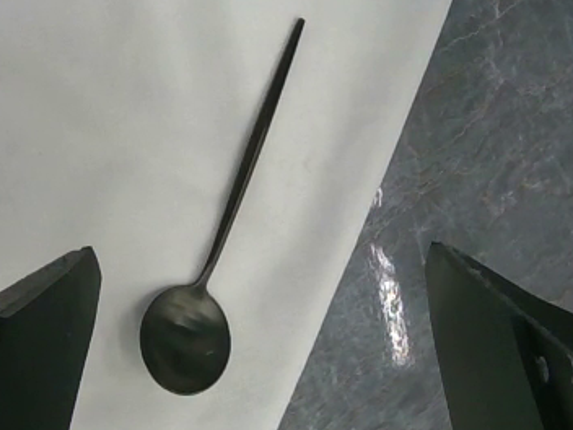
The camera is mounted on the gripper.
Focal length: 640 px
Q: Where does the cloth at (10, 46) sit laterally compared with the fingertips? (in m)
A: Left 0.116 metres
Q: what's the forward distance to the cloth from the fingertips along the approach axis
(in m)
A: 0.154 metres
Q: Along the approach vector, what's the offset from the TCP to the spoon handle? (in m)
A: 0.167 metres
